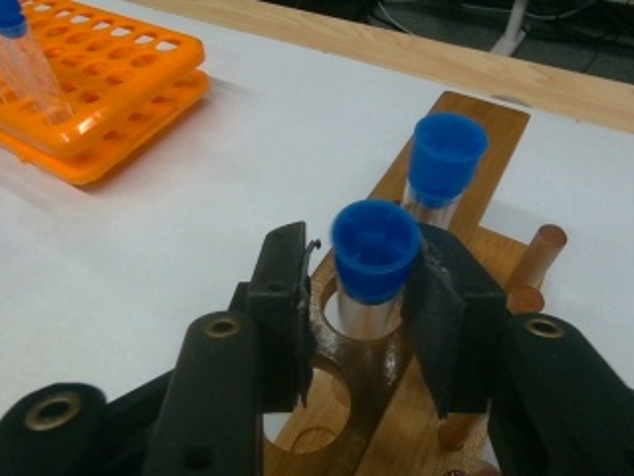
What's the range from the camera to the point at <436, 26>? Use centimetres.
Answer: I'd say 166.2 centimetres.
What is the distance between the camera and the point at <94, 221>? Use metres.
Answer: 0.255 metres from the camera.
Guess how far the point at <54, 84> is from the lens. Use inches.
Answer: 8.8 inches.
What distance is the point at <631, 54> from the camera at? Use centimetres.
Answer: It's roughly 146.3 centimetres from the lens.
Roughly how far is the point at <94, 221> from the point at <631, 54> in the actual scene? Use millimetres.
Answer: Roughly 1812 millimetres.
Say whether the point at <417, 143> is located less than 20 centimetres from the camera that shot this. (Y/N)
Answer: Y
